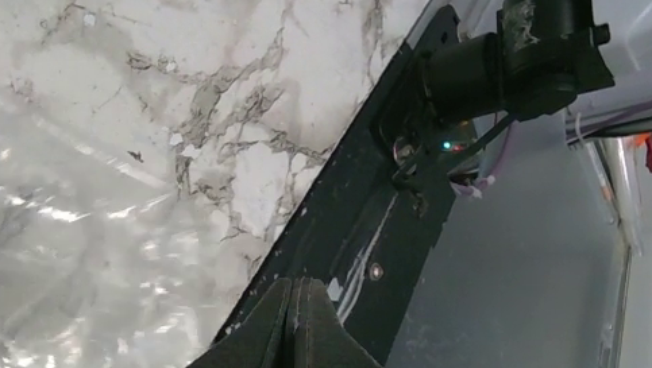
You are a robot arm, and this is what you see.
[request] How far are the spot at pixel (x=339, y=285) and the spot at pixel (x=16, y=196) from each other? [cm] Reply in plain English.
[reply] It comes to 20.4 cm.
[request] Work out how far the spot at pixel (x=134, y=251) is from the camera's viewpoint. [cm] Reply in plain English.
[reply] Looks like 26.7 cm.
[request] How far from the camera would you say the spot at pixel (x=432, y=43) is? [cm] Reply in plain English.
[reply] Roughly 51.5 cm from the viewpoint.
[request] distance camera the spot at pixel (x=339, y=285)
[cm] Reply in plain English.
[reply] I'd say 37.4 cm.
[request] If I'm looking through this camera, how far away is the spot at pixel (x=16, y=196)? [cm] Reply in plain English.
[reply] It's 23.2 cm away.
